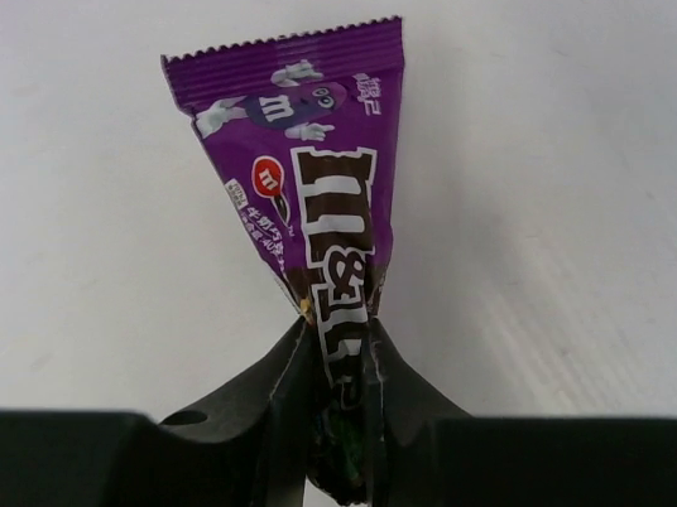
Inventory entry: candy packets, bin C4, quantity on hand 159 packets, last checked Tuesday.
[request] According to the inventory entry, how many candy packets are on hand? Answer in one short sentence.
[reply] There are 159 packets on hand.
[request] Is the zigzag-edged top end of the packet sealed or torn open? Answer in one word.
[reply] Sealed
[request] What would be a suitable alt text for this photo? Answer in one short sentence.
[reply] A black gripper pinches a purple and brown M&M's packet above a pale surface.
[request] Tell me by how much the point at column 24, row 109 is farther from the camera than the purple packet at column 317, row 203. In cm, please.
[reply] About 9.7 cm
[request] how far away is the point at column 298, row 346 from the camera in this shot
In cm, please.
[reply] About 11.7 cm
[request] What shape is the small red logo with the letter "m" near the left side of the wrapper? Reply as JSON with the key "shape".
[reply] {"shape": "oval"}
